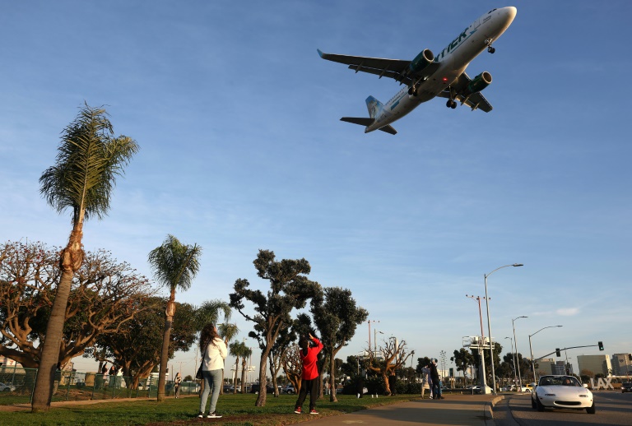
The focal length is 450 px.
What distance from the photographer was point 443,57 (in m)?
25.4

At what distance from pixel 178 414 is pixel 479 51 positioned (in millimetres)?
22155

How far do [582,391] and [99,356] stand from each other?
1923 inches

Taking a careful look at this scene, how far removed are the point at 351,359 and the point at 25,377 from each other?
63267 millimetres

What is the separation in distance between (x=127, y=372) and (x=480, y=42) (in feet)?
157

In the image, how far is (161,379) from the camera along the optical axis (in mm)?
26000

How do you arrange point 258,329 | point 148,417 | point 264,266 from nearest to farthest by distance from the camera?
point 148,417
point 264,266
point 258,329

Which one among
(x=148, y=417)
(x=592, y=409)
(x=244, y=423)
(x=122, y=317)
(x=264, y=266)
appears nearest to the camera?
(x=244, y=423)

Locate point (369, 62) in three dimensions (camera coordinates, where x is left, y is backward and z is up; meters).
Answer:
(-3.27, -27.89, 9.30)

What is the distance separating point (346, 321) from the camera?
2798 centimetres

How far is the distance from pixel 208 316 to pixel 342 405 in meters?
34.5

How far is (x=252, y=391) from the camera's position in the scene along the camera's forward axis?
77875 millimetres

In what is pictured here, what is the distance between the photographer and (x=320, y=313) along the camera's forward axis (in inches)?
1057

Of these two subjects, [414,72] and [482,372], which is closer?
[414,72]

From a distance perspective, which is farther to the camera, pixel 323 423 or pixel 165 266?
pixel 165 266

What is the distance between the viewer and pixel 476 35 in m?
23.2

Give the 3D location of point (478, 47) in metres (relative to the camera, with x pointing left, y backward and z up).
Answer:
(-8.44, -23.52, 8.61)

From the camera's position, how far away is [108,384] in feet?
93.4

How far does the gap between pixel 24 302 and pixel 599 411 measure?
31.3 m

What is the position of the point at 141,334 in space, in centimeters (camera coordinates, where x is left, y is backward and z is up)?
(1658, -4294, -1151)

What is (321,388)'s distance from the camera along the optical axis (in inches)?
1352

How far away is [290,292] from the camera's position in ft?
78.2

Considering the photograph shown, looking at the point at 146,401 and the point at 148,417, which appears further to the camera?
the point at 146,401
